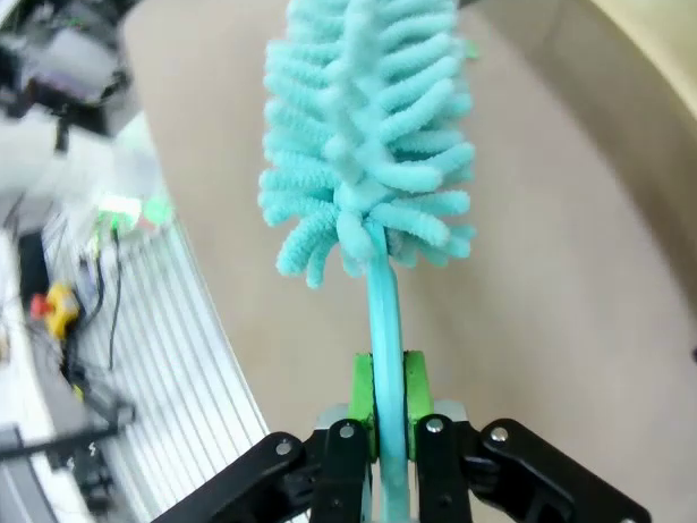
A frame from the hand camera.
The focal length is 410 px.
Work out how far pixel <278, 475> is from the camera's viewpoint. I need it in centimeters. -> I'd say 8.9 centimeters.
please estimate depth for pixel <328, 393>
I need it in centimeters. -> I'd say 34.6 centimeters.
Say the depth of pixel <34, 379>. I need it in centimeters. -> 58.9 centimeters from the camera.
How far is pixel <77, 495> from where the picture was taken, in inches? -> About 20.7 inches from the camera.
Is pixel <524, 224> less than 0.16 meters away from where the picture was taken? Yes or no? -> No
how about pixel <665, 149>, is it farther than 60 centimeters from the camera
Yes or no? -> No
